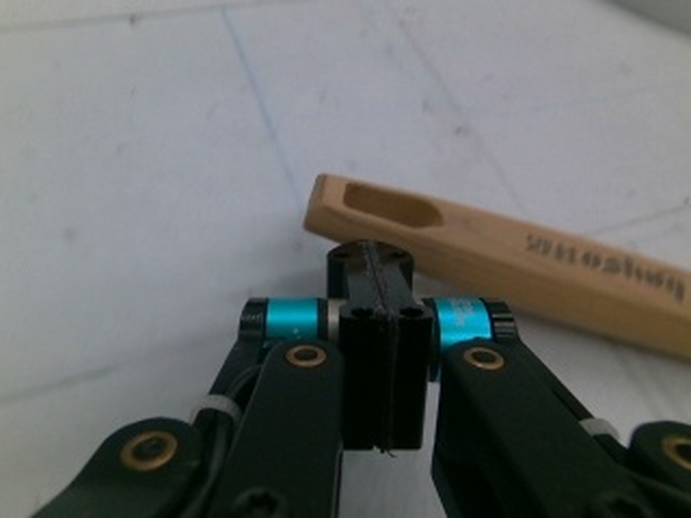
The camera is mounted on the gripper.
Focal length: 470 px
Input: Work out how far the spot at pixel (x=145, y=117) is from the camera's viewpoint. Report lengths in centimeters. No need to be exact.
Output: 14
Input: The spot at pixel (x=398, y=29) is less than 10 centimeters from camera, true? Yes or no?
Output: No.
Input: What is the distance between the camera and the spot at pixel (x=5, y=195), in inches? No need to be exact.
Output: 5
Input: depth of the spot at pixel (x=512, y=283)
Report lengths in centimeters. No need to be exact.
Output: 11
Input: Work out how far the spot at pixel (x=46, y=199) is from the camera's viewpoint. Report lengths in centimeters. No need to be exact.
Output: 12
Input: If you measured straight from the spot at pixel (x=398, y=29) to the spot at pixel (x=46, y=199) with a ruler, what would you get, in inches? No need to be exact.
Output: 6
